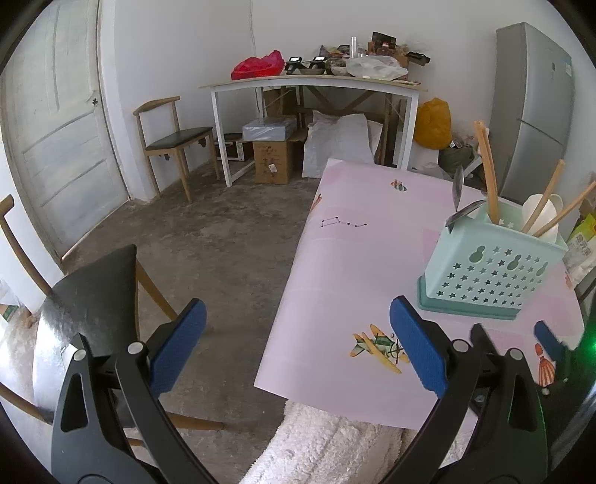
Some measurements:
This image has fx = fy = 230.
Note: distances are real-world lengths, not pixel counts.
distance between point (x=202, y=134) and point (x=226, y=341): 4ft
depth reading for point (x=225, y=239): 4ft
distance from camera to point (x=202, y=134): 4ft
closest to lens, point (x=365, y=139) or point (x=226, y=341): point (x=226, y=341)
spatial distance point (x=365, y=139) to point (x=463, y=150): 3ft
